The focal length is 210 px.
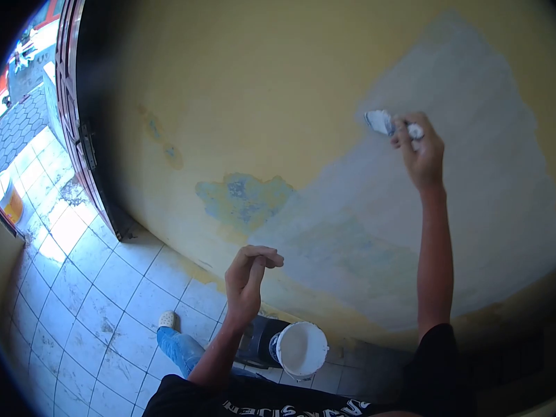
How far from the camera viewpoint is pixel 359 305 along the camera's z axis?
112.0cm

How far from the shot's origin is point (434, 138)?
239mm

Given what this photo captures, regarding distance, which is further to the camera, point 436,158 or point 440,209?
point 440,209

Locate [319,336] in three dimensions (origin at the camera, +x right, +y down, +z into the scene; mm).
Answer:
(199, 655, 930)

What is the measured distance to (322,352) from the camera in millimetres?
891

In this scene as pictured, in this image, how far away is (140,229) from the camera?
1381 millimetres

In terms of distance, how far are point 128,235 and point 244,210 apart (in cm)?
111.7

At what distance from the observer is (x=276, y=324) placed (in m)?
1.003

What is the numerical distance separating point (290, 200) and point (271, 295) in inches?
36.49

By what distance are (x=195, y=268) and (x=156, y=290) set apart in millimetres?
342

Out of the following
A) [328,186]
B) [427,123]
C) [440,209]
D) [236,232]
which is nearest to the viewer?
[427,123]

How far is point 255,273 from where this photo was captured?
1.081 ft

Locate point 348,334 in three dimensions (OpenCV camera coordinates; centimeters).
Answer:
(59.5, 111.3, 156.0)

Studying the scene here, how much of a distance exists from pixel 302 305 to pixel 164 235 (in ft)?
3.422

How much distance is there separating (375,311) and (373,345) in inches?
40.89

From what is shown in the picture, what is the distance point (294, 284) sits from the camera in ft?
3.752

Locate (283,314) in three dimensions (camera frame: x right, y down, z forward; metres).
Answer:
(0.027, 0.818, 1.509)

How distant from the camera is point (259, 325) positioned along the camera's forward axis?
1.061 metres

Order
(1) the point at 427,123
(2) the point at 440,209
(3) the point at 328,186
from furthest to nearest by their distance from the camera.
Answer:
(3) the point at 328,186 → (2) the point at 440,209 → (1) the point at 427,123

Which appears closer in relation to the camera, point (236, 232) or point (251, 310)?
point (251, 310)

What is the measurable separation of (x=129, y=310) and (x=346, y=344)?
1.840 m

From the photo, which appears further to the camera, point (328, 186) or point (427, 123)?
point (328, 186)

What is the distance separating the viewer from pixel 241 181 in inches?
27.30
